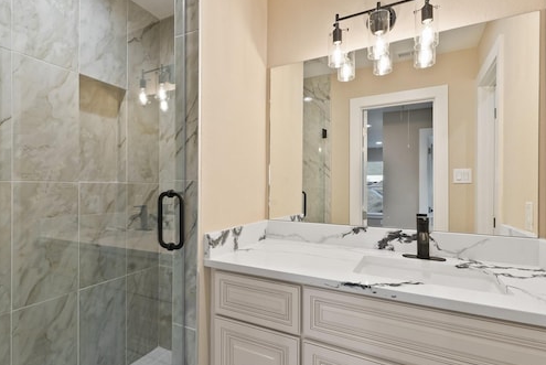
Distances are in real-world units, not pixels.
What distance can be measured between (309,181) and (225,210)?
57cm

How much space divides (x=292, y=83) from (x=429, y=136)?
0.80 metres

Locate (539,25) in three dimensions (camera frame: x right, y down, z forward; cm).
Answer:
(105, -62, 124)

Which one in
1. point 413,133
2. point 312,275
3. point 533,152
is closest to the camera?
point 312,275

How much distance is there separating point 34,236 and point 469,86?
2124 millimetres

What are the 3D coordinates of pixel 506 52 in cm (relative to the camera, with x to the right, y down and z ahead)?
(98, -55, 131)

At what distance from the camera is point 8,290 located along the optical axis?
48.7 inches

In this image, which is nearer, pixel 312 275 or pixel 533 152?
pixel 312 275

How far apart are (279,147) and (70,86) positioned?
44.4 inches

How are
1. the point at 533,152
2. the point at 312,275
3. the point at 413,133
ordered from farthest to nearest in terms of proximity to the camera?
the point at 413,133 > the point at 533,152 > the point at 312,275

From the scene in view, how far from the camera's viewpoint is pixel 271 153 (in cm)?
177

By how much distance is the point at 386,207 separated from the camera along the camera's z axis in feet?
4.97

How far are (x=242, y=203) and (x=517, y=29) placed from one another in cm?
140

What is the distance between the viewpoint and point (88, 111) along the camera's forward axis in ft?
4.53

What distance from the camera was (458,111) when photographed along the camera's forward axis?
1.40 meters

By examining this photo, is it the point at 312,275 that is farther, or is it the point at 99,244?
the point at 99,244

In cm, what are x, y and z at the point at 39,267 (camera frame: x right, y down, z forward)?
(-113, 41, 133)

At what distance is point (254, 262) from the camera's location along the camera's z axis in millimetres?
1160

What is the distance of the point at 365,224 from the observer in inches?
60.8

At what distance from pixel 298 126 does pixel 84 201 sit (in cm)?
123

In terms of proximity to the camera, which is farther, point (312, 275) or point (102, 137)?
point (102, 137)

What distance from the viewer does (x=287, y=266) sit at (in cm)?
112

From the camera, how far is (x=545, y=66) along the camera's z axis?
1.23m
